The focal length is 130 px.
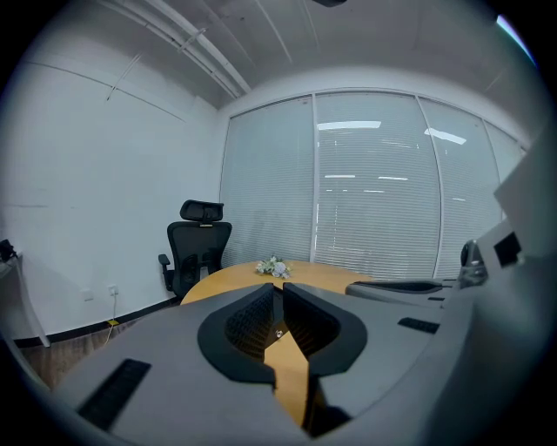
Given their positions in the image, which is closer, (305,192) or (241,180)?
(305,192)

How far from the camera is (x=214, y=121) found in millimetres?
1467

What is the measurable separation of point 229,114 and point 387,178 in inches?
77.12

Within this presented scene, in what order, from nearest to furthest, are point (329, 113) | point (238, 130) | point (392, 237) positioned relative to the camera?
point (392, 237) → point (329, 113) → point (238, 130)

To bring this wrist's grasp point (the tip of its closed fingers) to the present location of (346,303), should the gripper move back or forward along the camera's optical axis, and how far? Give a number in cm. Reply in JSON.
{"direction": "back", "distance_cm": 4.4}

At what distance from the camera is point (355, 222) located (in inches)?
36.05

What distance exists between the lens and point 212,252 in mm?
1039

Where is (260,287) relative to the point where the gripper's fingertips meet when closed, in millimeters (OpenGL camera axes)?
(-22, 1, 13)

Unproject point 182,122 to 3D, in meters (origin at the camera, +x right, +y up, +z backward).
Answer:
(-1.078, 1.120, -1.067)

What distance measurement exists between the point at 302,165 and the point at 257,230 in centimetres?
72.2

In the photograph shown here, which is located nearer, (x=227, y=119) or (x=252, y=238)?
(x=252, y=238)

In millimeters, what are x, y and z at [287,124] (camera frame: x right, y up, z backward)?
(94, 978, -1135)

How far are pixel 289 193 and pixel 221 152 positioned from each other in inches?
40.77

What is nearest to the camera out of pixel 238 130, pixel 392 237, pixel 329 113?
pixel 392 237

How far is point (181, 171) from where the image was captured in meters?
1.165

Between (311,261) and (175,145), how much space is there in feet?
5.796

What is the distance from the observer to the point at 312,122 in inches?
41.21

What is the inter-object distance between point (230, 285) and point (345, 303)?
0.599 meters

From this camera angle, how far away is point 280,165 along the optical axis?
1159 millimetres

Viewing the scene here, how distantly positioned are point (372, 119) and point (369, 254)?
1.162 m

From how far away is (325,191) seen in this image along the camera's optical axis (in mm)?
1004

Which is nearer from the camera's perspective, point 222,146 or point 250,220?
point 250,220

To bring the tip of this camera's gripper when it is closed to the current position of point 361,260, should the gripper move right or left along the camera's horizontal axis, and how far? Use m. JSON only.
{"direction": "right", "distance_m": 0.631}

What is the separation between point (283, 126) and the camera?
1.152 metres

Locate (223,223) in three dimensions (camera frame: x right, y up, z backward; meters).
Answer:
(-0.445, -0.014, -1.016)

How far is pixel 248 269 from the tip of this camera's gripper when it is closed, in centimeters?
72.3

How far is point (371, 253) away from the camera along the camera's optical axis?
862 millimetres
